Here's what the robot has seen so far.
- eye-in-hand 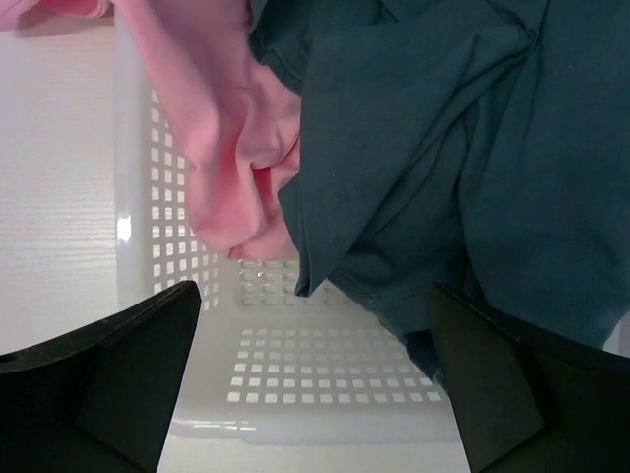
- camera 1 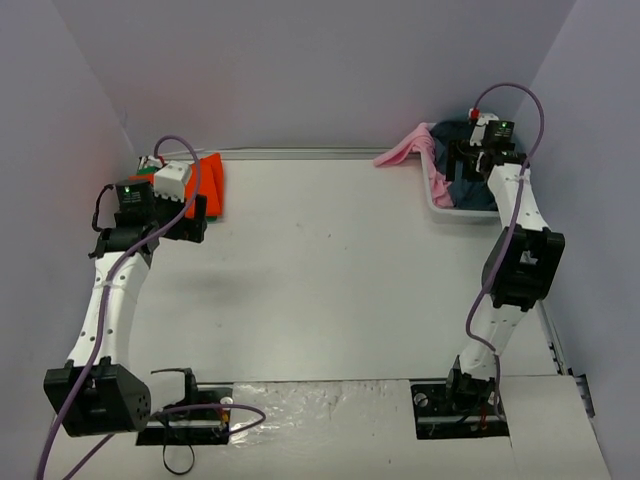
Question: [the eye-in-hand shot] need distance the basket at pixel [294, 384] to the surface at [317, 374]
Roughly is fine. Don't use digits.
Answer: Seventeen millimetres.

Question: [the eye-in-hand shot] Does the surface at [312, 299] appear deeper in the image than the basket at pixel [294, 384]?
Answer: Yes.

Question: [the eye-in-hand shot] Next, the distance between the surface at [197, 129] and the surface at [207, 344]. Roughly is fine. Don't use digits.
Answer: One hundred thirty-four millimetres.

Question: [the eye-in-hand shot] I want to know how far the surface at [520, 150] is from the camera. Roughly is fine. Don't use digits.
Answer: Two hundred thirty-one millimetres.

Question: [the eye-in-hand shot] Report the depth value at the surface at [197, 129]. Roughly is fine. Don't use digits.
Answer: Two hundred fifteen millimetres.

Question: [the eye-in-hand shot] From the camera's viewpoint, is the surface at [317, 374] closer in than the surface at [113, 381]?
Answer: No.

